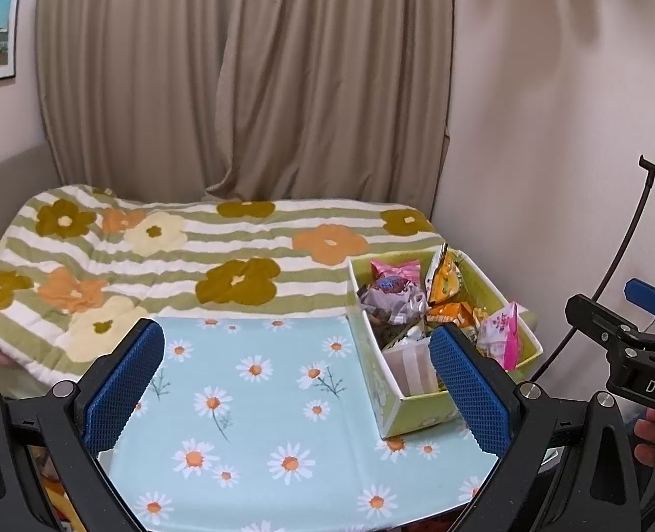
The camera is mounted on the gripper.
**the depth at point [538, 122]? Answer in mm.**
854 mm, roughly.

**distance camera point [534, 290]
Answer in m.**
Maybe 0.972 m.

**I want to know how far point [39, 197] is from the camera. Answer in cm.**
Depth: 98.5 cm.

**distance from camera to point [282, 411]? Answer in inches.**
Estimated at 17.6 in.

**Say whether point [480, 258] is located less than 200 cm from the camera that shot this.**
yes

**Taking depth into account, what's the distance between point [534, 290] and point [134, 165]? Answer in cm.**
194.2 cm

